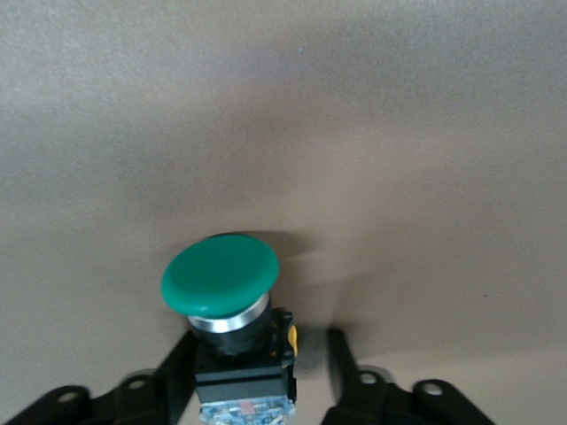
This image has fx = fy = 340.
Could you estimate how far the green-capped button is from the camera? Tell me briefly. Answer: About 11.0 centimetres from the camera.
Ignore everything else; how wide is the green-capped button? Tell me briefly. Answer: About 3.8 centimetres across.
